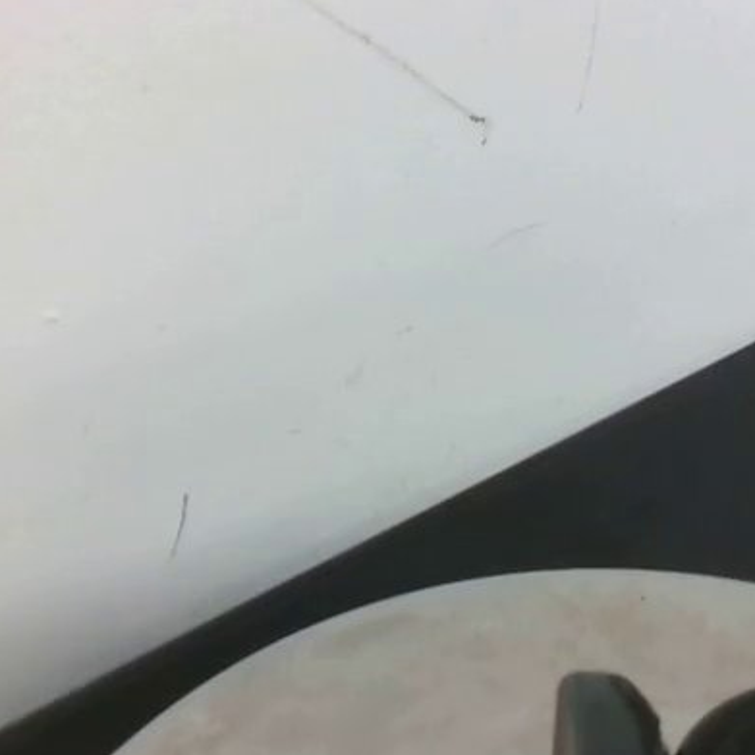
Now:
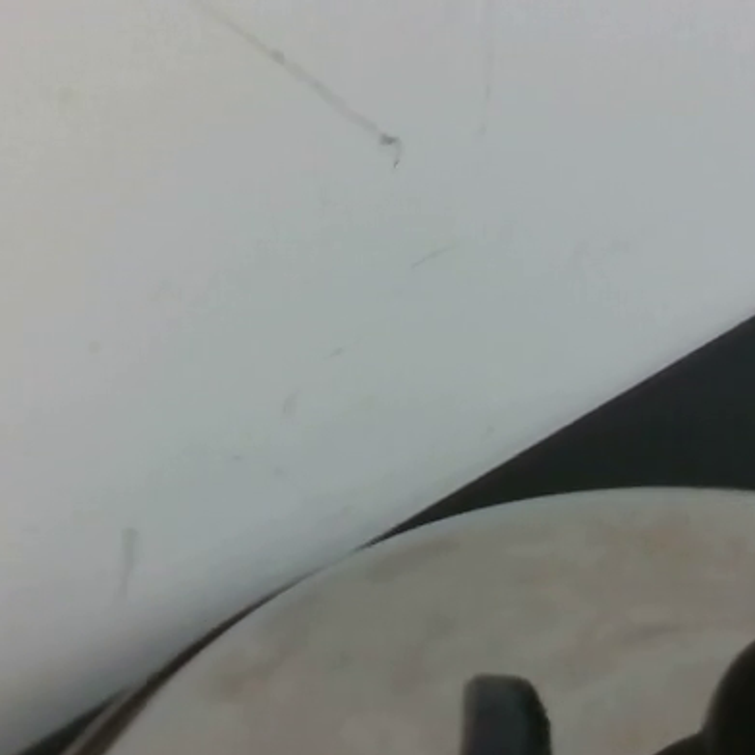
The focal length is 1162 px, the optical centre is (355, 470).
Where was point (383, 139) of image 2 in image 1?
[471, 119]
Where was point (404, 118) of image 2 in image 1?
[496, 98]
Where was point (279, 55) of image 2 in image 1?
[366, 36]
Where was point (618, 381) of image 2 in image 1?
[703, 359]
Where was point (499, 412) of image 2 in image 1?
[572, 388]
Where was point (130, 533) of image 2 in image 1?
[185, 499]
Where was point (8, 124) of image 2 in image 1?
[80, 109]
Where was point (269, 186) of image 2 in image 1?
[347, 168]
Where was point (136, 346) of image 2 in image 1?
[200, 324]
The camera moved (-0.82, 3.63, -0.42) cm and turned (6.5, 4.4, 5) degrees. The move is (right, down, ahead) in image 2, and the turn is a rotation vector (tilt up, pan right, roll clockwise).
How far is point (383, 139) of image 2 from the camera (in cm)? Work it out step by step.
In image 1: (471, 119)
Lens distortion: small
Without the rotation = (471, 119) rotated by (-6.5, -4.4, -5) degrees = (355, 255)
Disparity in y = 255 − 139 = 116 px
Pixels from centre = 255 − 470 = -215 px
Depth = (focal length × move down − pixels from centre × move ahead) / disparity = (1162 × 3.63 − (-215) × (-0.42)) / 116 = (4218.06 − 90.3) / 116 = 4127.76 / 116 = 35.6 cm
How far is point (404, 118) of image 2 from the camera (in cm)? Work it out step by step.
In image 1: (496, 98)
Lens distortion: small
Without the rotation = (496, 98) rotated by (-6.5, -4.4, -5) degrees = (377, 234)
Disparity in y = 234 − 118 = 116 px
Pixels from centre = 234 − 470 = -236 px
Depth = (focal length × move down − pixels from centre × move ahead) / disparity = (1162 × 3.63 − (-236) × (-0.42)) / 116 = (4218.06 − 99.12) / 116 = 4118.94 / 116 = 35.5 cm
